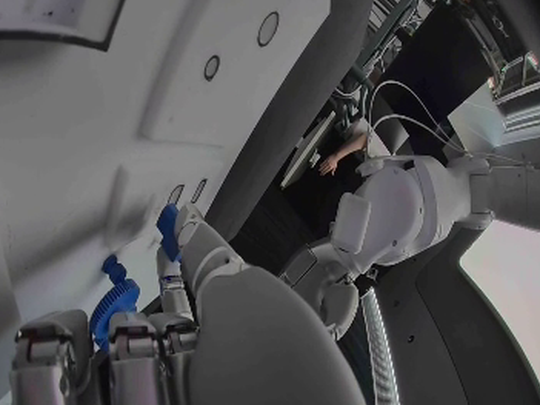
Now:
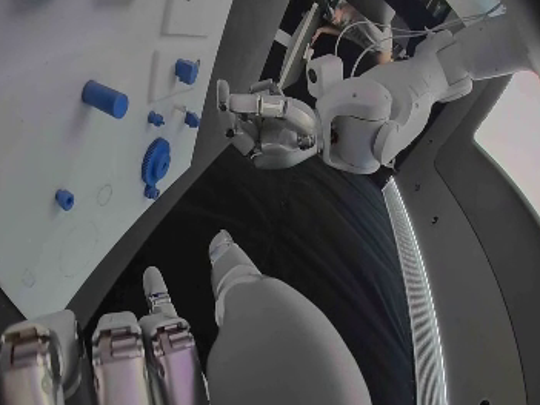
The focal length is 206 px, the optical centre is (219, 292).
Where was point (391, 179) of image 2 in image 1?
[371, 289]
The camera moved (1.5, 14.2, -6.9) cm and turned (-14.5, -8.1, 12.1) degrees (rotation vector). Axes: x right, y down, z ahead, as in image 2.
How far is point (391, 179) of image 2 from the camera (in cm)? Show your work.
Match in image 1: (371, 289)
Lens distortion: too large to triangulate
Estimated depth ≈ 224.2 cm
